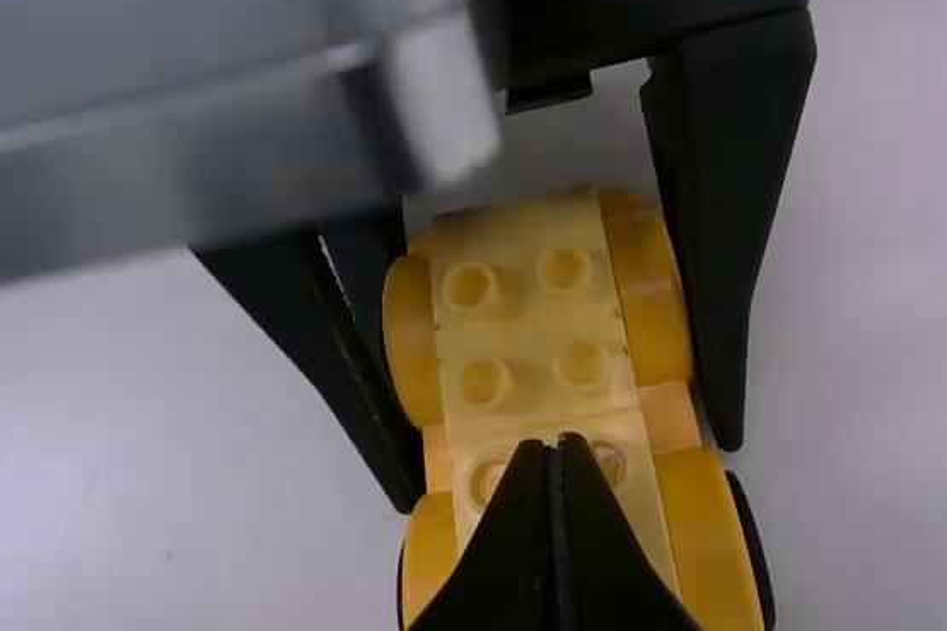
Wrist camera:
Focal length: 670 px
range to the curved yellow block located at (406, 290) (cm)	11.7
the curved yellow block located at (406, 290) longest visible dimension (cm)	3.0
